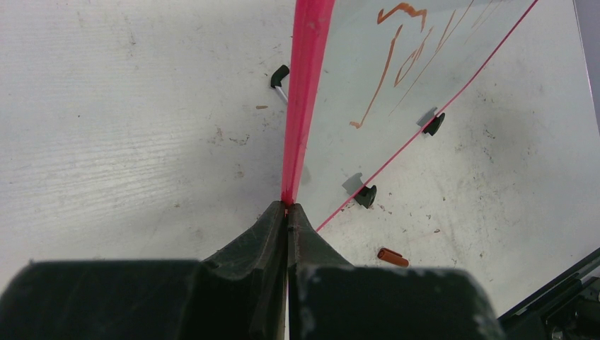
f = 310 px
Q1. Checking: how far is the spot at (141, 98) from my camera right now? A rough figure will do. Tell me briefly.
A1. Roughly 10 inches.

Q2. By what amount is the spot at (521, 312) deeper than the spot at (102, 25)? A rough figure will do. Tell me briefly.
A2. By about 9 inches.

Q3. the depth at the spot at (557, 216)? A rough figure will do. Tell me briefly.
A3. Somewhere near 21 inches.

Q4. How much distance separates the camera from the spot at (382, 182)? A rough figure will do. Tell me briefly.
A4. About 14 inches from the camera.

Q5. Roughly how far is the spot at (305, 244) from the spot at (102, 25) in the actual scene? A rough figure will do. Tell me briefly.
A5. Looks like 11 inches.

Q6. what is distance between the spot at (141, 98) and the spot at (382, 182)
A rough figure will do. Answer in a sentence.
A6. I get 11 inches.

